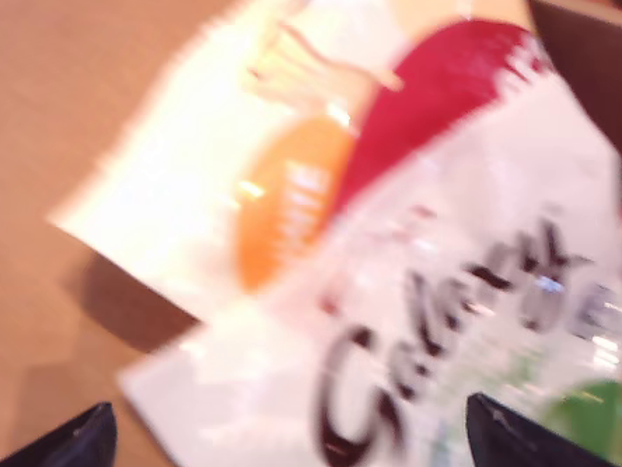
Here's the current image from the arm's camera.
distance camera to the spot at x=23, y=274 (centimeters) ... 20.3
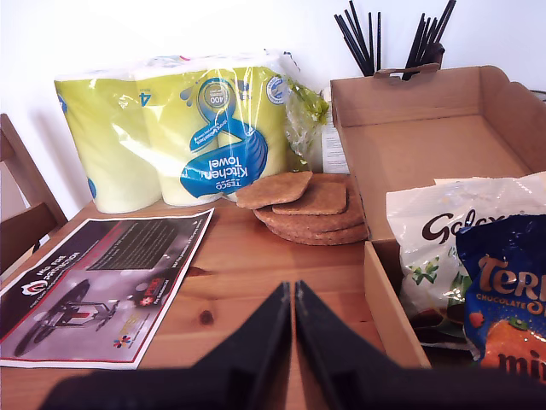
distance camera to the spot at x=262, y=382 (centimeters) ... 8.1
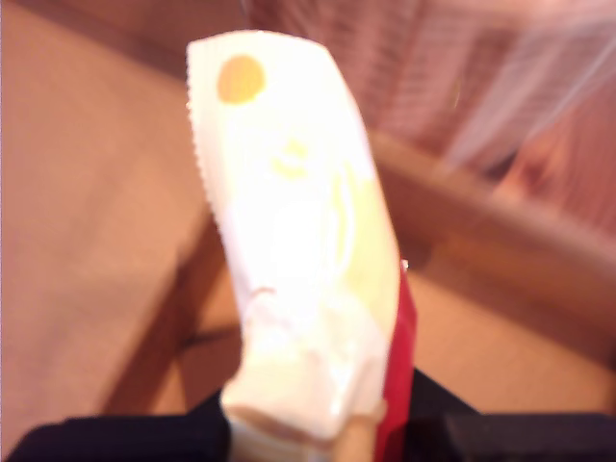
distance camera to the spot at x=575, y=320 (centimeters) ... 20.7
